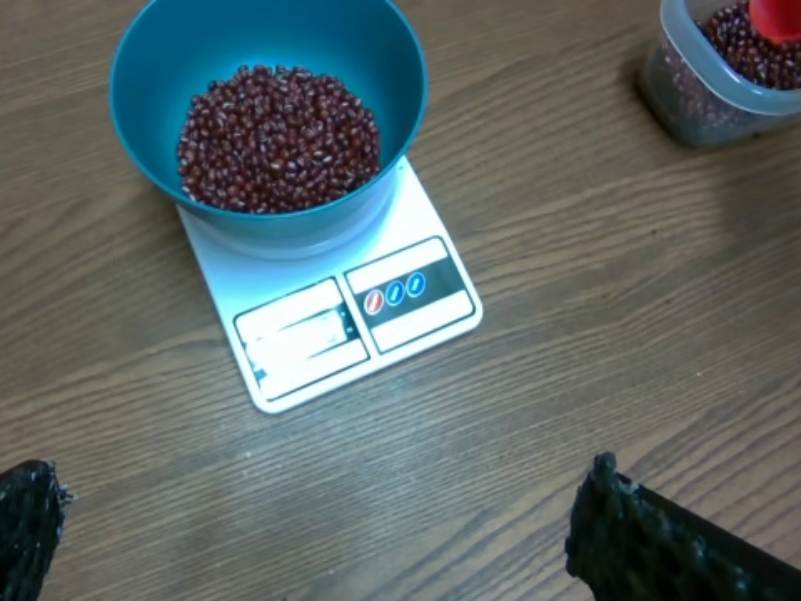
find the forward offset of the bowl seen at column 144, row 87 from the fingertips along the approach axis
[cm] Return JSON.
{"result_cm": 25.5}
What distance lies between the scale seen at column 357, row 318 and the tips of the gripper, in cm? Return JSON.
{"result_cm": 23.7}
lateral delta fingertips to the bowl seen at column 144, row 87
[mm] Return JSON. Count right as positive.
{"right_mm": -101}
